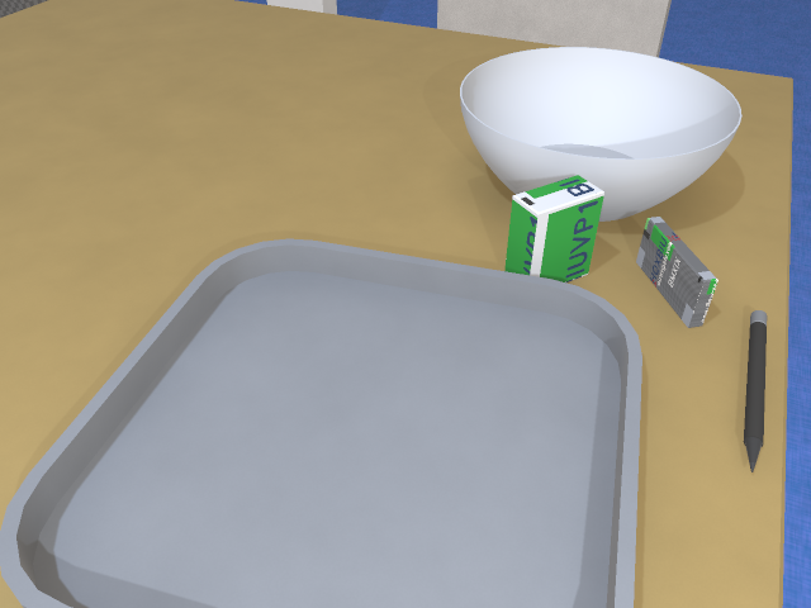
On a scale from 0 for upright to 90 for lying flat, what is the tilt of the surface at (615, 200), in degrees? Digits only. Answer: 33
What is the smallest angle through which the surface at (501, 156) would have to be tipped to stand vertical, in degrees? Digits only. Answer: 20
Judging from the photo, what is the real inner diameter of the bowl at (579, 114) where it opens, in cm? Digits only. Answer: 17.4
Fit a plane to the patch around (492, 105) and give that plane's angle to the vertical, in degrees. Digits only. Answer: 29
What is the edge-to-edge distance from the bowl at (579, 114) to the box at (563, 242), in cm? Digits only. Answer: 0.5
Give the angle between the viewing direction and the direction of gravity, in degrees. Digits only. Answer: 51
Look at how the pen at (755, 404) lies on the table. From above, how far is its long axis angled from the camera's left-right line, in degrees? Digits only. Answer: 68
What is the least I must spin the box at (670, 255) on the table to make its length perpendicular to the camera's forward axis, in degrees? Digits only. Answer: 78
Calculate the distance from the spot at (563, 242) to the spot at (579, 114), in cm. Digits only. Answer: 19.2
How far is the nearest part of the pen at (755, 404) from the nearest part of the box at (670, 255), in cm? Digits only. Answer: 2.3
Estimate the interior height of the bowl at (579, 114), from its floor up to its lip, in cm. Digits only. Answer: 6.1
